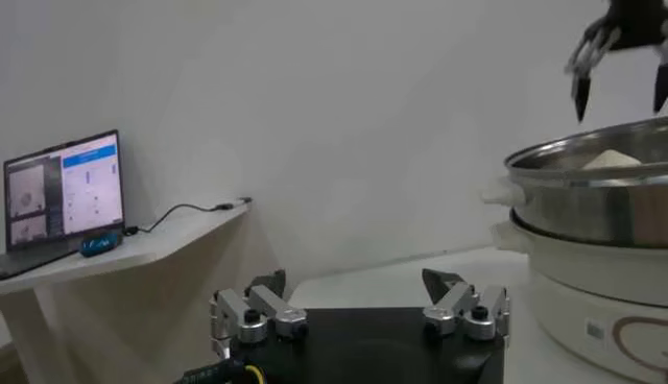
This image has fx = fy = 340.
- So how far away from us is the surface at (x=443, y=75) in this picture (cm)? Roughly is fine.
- Around 69 centimetres
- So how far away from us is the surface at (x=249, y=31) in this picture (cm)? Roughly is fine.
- Around 73 centimetres
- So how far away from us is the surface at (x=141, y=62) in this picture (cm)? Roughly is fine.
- Around 78 centimetres
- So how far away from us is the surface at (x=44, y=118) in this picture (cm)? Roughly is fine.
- Around 85 centimetres
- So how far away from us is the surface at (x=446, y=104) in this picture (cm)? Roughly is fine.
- Around 70 centimetres
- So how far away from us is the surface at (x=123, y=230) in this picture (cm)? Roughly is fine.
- Around 74 centimetres
